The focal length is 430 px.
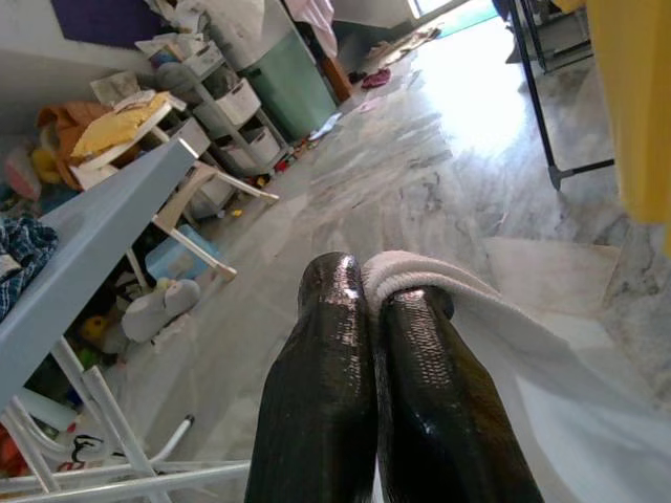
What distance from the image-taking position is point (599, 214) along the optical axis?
3.453 feet

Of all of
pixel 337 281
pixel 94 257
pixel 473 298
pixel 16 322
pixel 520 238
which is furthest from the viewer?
pixel 520 238

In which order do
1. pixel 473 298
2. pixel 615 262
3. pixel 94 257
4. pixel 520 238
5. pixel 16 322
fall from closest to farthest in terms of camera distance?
1. pixel 473 298
2. pixel 16 322
3. pixel 94 257
4. pixel 615 262
5. pixel 520 238

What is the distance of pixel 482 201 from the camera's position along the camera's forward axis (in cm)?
131.7

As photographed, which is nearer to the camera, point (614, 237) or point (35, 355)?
point (35, 355)

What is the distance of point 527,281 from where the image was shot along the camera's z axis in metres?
1.02

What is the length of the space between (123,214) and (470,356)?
56.2cm

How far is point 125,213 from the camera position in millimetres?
542

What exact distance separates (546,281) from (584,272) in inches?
3.16

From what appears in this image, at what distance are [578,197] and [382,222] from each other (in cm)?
62.4

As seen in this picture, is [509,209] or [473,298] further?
[509,209]

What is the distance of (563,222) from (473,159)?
495 millimetres

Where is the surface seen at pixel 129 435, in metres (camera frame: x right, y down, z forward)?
(-0.352, 0.313, 0.715)

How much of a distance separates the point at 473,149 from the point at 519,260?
61.4 cm

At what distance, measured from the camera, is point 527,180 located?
1276 mm

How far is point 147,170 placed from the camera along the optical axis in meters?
0.60

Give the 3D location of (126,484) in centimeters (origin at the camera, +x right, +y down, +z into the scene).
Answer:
(-32.6, 36.1, 65.2)

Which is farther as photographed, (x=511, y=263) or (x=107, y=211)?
(x=511, y=263)

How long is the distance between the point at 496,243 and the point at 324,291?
1.17 m

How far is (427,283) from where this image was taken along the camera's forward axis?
3.29 inches

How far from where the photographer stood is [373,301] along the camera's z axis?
0.261 feet

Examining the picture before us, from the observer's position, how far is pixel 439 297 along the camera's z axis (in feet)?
0.26

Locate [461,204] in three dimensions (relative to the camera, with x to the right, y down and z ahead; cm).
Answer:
(39.5, -14.6, 135.6)
